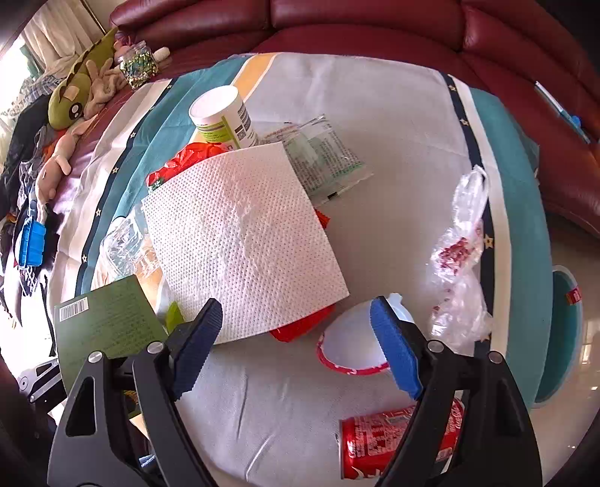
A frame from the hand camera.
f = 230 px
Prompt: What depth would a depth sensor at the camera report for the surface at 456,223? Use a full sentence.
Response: The surface at 456,223 has a depth from the camera of 158 millimeters.

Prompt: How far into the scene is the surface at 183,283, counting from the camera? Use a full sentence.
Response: The range from the camera to the surface at 183,283 is 151 millimeters.

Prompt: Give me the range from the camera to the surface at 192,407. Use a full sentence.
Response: The surface at 192,407 is at a depth of 163 millimeters.

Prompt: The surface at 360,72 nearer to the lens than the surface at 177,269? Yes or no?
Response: No

